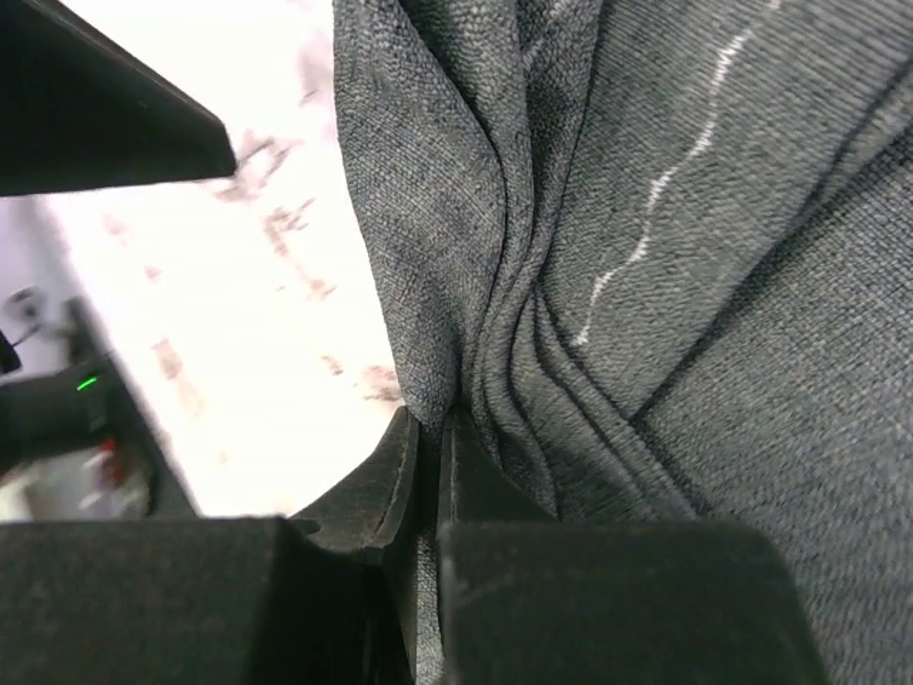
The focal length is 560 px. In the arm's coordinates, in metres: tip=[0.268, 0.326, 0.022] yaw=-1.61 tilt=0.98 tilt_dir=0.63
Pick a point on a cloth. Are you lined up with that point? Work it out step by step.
Cloth: pixel (632, 207)
Where the gripper would land if lowered vertically: (467, 410)
Error right in the image ≈ 0.051 m
Error up in the image ≈ 0.052 m
Image right, in the arm's axes = (cos(yaw), sin(yaw)) = (cos(-1.61), sin(-1.61)) = (-0.039, -0.999)
Image up, in the arm's axes = (-sin(yaw), cos(yaw)) = (0.999, -0.039)
Move = error right × image right + error up × image up = 0.051 × (-0.039, -0.999) + 0.052 × (0.999, -0.039) = (0.050, -0.053) m
Goal = tip + move = (0.268, 0.326) + (0.050, -0.053) = (0.318, 0.273) m
Length of the move = √(0.050² + (-0.053)²) = 0.073 m
Lined up (within 0.02 m)? 0.073 ≥ 0.02, so no
